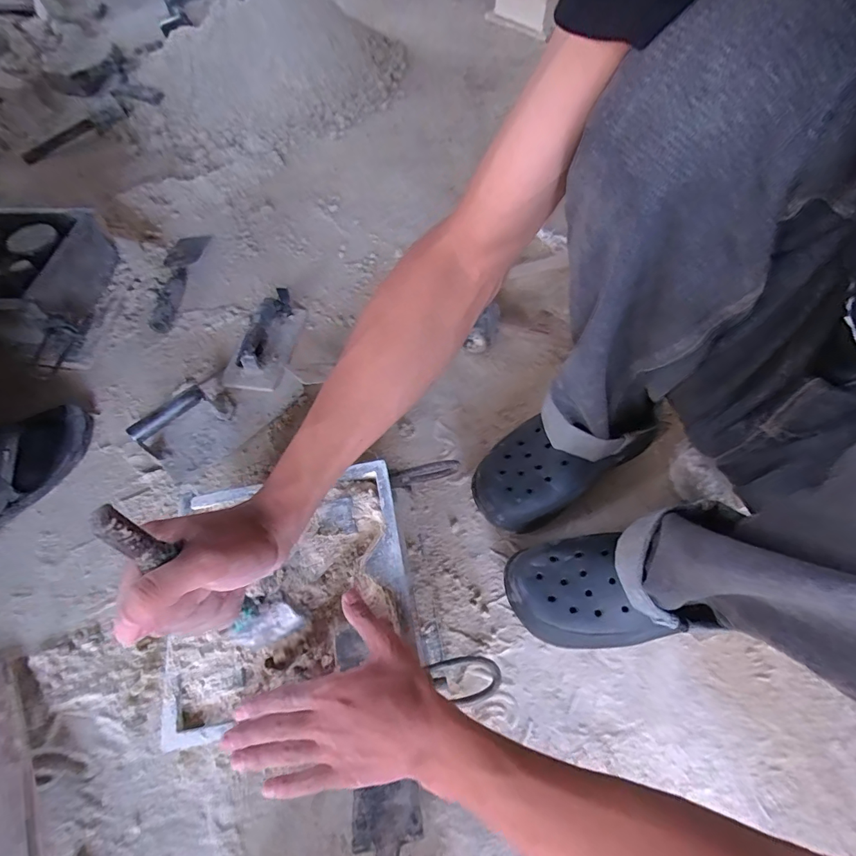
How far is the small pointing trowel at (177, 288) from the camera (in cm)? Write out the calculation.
Endpoints: (193, 236), (152, 330)
True size ≈ 18.8 cm
Apparent size = √((193 − 152)² + (330 − 236)²) = 103 px
Focal length ≈ 430 px
Distance from the camera = focal length × true size ÷ apparent size = 430 × 18.8 ÷ 103 = 78.5 cm
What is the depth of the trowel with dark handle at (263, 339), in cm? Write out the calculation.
Endpoints: (287, 288), (235, 389)
True size ≈ 18.0 cm
Apparent size = √((287 − 235)² + (389 − 288)²) = 114 px
Distance from the camera = focal length × true size ÷ apparent size = 430 × 18.0 ÷ 114 = 67.9 cm
